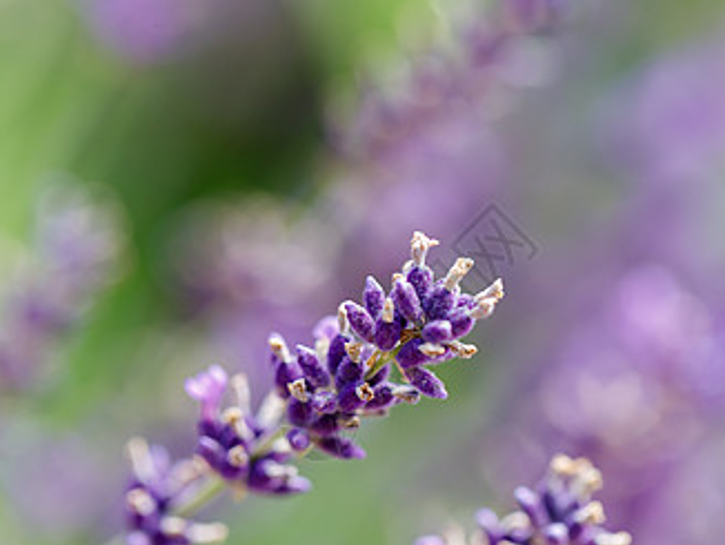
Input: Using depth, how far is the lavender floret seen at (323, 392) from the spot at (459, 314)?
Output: approx. 1.6cm
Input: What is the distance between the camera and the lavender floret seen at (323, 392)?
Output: approx. 20.4cm
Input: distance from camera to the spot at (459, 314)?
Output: approx. 20.0cm
